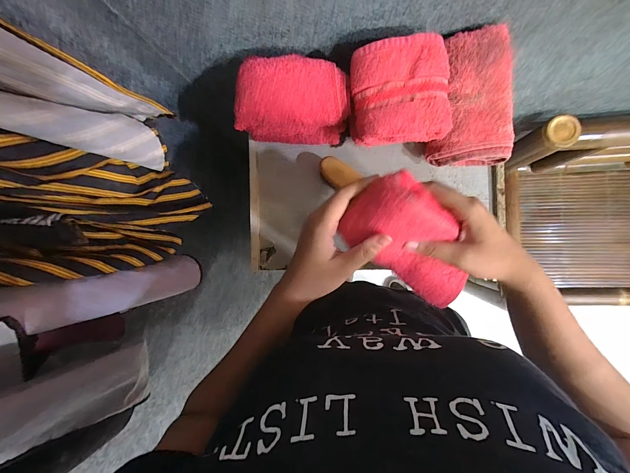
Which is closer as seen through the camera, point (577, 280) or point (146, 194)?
point (146, 194)

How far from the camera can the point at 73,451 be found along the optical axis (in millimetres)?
282

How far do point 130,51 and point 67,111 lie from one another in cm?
33.1

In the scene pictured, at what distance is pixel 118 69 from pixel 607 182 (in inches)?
50.54

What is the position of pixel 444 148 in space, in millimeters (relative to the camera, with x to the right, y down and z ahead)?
(183, -125, 411)

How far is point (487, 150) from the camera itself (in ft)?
1.306

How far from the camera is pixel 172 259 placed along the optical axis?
1.265ft

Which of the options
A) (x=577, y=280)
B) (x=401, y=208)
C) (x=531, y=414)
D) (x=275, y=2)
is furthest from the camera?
(x=577, y=280)

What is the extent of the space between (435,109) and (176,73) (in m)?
0.418

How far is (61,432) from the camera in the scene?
243mm

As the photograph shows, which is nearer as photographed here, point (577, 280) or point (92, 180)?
point (92, 180)

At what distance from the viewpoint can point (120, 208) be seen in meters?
0.304

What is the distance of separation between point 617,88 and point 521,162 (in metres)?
0.233

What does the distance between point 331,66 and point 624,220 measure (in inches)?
42.33

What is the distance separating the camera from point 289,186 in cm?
50.1

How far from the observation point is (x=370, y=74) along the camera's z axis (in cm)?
37.3

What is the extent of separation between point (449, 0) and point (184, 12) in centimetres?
33.1

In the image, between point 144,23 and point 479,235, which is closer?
point 479,235

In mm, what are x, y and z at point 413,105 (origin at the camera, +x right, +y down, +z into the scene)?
(124, -166, 368)

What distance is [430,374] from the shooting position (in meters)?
0.210

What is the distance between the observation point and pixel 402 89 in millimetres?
370

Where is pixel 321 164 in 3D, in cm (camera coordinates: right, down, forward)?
(1.1, -11.1, 45.1)

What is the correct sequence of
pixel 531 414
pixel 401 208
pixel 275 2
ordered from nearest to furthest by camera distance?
pixel 531 414
pixel 401 208
pixel 275 2
